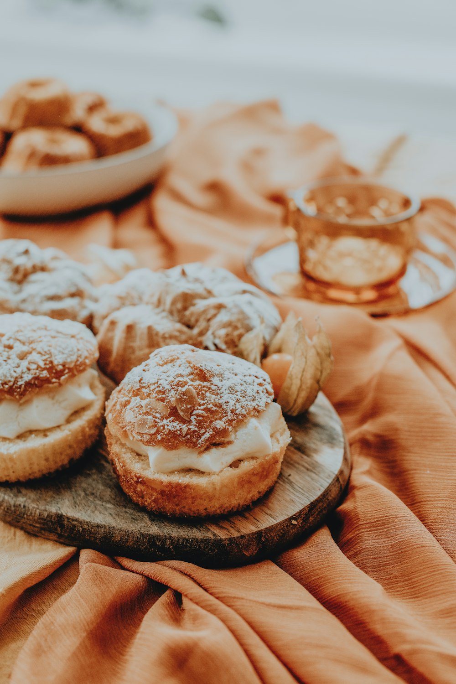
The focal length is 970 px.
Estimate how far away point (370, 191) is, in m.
0.62
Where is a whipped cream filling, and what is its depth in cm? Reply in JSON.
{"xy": [220, 453], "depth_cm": 42.2}
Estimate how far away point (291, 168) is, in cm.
75.7
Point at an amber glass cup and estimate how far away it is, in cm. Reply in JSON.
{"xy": [353, 236], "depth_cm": 55.9}
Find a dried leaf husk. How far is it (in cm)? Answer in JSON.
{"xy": [301, 364], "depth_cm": 46.8}
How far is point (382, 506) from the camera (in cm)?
44.1
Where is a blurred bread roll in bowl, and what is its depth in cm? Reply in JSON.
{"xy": [116, 131], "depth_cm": 72.3}
